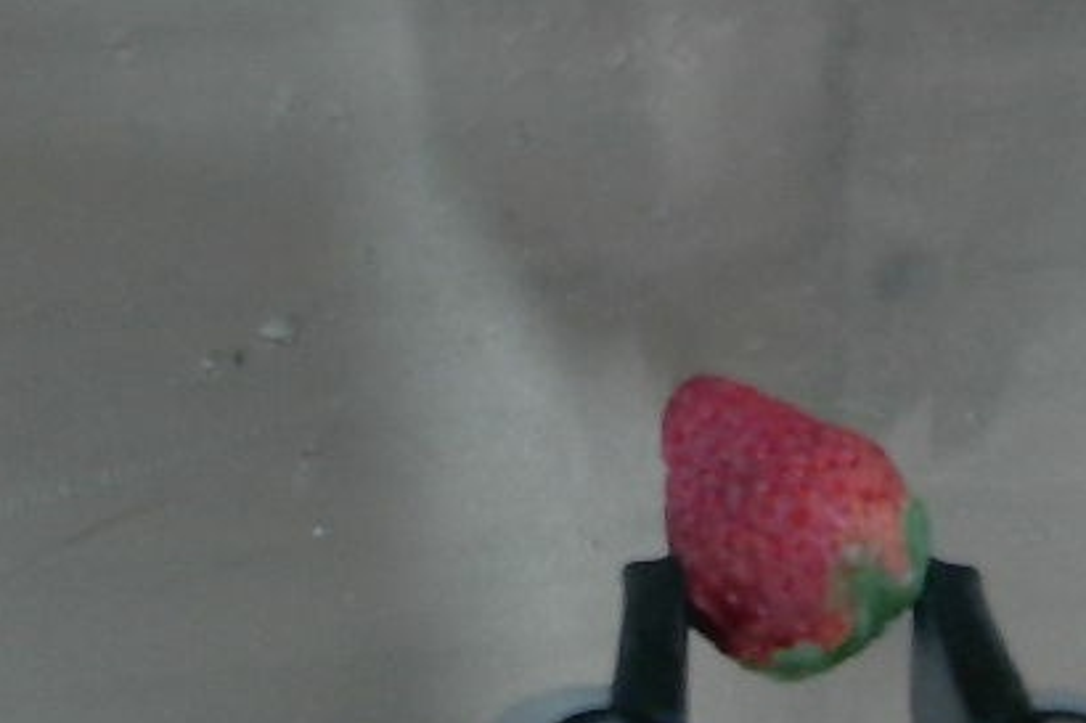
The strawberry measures 3 centimeters across.
